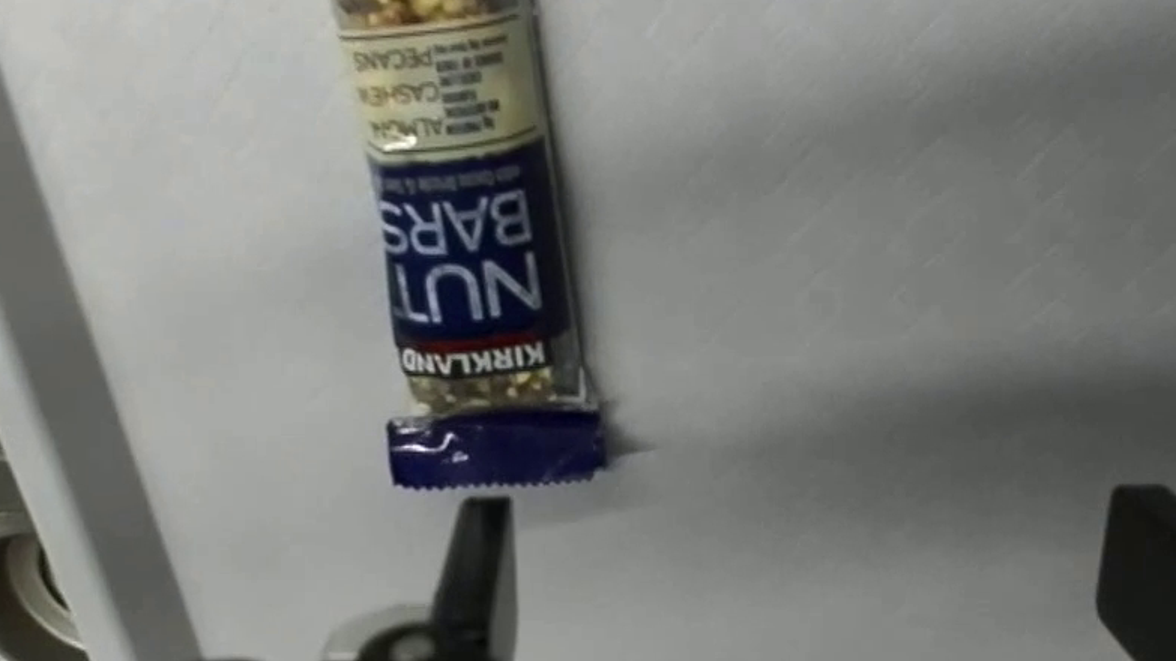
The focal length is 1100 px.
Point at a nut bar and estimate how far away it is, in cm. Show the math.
Location: (466, 212)
Endpoints: (375, 191), (556, 163)
Span in the image = √((556 − 375)² + (191 − 163)²) = 183 px
Physical span ≈ 3.5 cm
Depth = focal length × physical span / span in the image = 1100 × 3.5 / 183 = 21.0 cm
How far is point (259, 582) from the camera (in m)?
0.276
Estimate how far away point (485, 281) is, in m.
0.213
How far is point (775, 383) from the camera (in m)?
0.237
